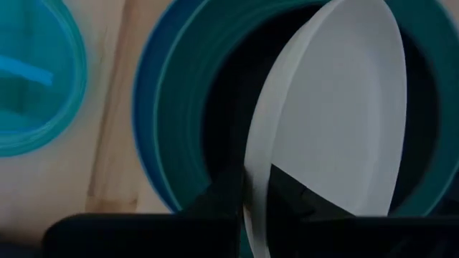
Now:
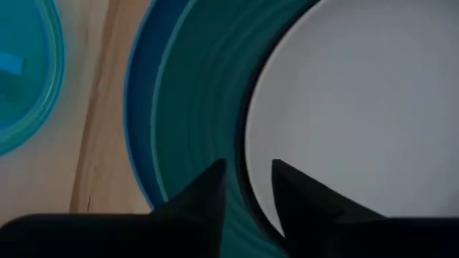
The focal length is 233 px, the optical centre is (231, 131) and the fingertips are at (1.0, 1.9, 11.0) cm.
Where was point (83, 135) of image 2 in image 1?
[99, 134]
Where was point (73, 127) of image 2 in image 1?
[91, 128]
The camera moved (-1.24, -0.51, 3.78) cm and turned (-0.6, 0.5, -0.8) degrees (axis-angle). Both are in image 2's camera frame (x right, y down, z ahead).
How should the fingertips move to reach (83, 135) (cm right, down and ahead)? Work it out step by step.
Match in image 1: (99, 134)
Lens distortion: small
With the camera's turn undone = (99, 134) rotated by (0.6, -0.5, 0.8) degrees = (96, 130)
Parallax in x = 96 - 83 = 13 px
Pixels from centre = 96 - 231 = -135 px
Depth = (focal length * move right - pixels from centre * move ahead) / parallax = (233 * (-1.24) - (-135) * 3.78) / 13 = (-288.92 - (-510.3)) / 13 = 221.38 / 13 = 17.0 cm
Right of the camera = (x - centre x) * depth / focal length = (83 - 231) * 17.0 / 233 = -10.8 cm
Down from the camera = (y - centre y) * depth / focal length = (135 - 131) * 17.0 / 233 = 0.3 cm
Offset = (right, down, depth) - fingertips = (-10.8, 0.3, 17.0) - (1.0, 1.9, 11.0) = (-11.8, -1.6, 6.0) cm
If I closed now, would that point be between the fingertips? no
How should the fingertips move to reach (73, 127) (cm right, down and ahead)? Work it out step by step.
Match in image 1: (91, 128)
Lens distortion: small
With the camera's turn undone = (91, 128) rotated by (0.6, -0.5, 0.8) degrees = (88, 124)
Parallax in x = 88 - 73 = 15 px
Pixels from centre = 88 - 231 = -143 px
Depth = (focal length * move right - pixels from centre * move ahead) / parallax = (233 * (-1.24) - (-143) * 3.78) / 15 = (-288.92 - (-540.54)) / 15 = 251.62 / 15 = 16.8 cm
Right of the camera = (x - centre x) * depth / focal length = (73 - 231) * 16.8 / 233 = -11.4 cm
Down from the camera = (y - centre y) * depth / focal length = (127 - 131) * 16.8 / 233 = -0.3 cm
Offset = (right, down, depth) - fingertips = (-11.4, -0.3, 16.8) - (1.0, 1.9, 11.0) = (-12.4, -2.2, 5.8) cm
If I closed now, would that point be between the fingertips? no
